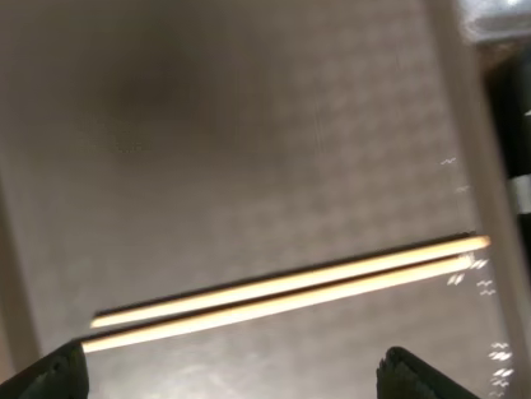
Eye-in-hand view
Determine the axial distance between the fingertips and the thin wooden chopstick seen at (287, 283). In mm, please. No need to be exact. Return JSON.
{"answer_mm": 131}
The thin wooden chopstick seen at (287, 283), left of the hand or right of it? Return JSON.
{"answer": "right"}
